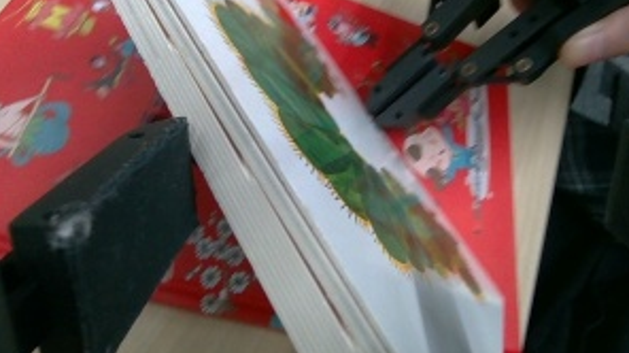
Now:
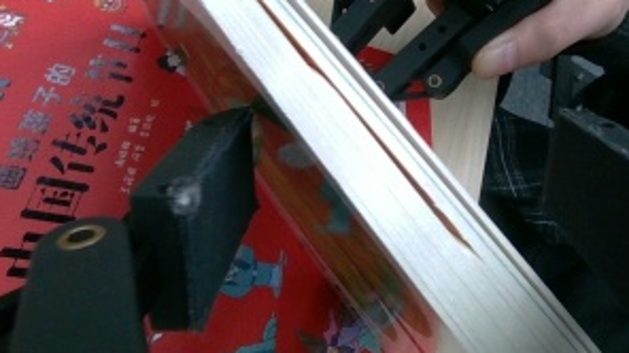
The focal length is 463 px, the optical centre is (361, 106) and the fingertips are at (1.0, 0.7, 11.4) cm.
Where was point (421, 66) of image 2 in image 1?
[509, 53]
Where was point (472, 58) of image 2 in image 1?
[561, 46]
